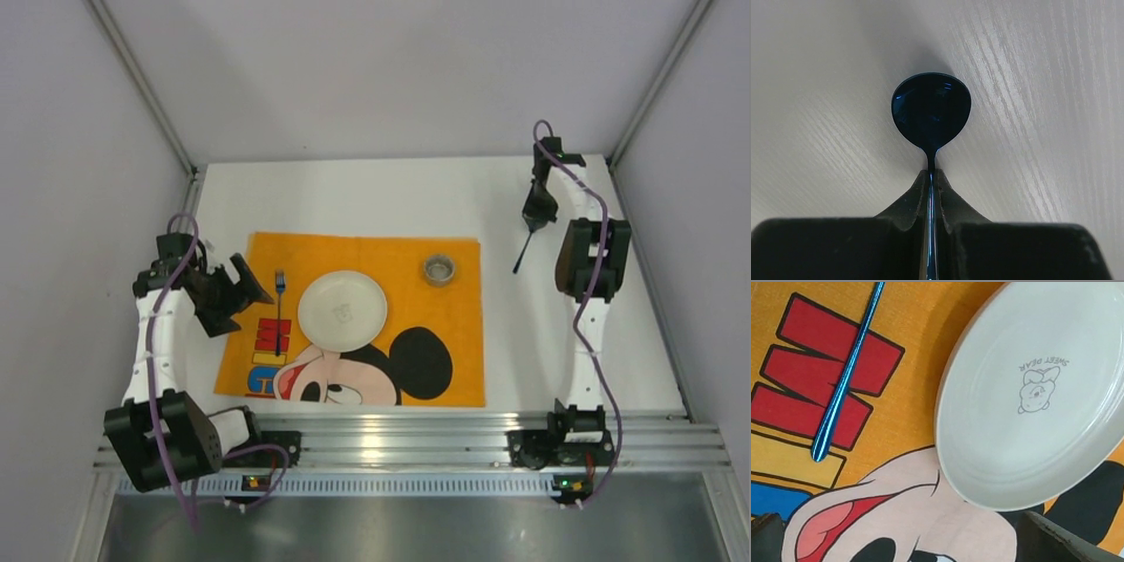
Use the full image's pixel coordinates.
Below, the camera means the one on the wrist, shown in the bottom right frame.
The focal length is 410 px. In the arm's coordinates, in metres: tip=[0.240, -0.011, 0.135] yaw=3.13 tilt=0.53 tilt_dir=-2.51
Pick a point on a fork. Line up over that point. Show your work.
Fork: pixel (853, 352)
Where the gripper would land: (813, 402)
Error right in the picture ~ 0.027 m
Error up in the picture ~ 0.026 m
Picture right, in the arm's axes = (cos(yaw), sin(yaw)) = (cos(3.13), sin(3.13)) = (-1.000, 0.012)
Picture up, in the arm's axes = (-sin(yaw), cos(yaw)) = (-0.012, -1.000)
Move = error right * picture right + error up * picture up = 0.027 * (-1.000, 0.012) + 0.026 * (-0.012, -1.000) = (-0.027, -0.026) m
New position = tip + move = (0.240, -0.011) + (-0.027, -0.026) = (0.213, -0.037) m
Length of the move = sqrt((-0.027)**2 + (-0.026)**2) = 0.037 m
Lined up to begin with (within 0.02 m)? 0.037 >= 0.02, so no
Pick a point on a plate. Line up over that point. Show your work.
Plate: pixel (1053, 373)
Where the gripper would land: (813, 402)
Error right in the picture ~ 0.179 m
Error up in the picture ~ -0.008 m, ignoring height (the point only appears above the landing spot because of the viewpoint)
Picture right, in the arm's axes = (cos(yaw), sin(yaw)) = (cos(3.13), sin(3.13)) = (-1.000, 0.012)
Picture up, in the arm's axes = (-sin(yaw), cos(yaw)) = (-0.012, -1.000)
Move = error right * picture right + error up * picture up = 0.179 * (-1.000, 0.012) + (-0.008) * (-0.012, -1.000) = (-0.179, 0.010) m
New position = tip + move = (0.240, -0.011) + (-0.179, 0.010) = (0.061, -0.001) m
Length of the move = sqrt((-0.179)**2 + 0.010**2) = 0.179 m
Lined up to begin with (within 0.02 m)? 0.179 >= 0.02, so no
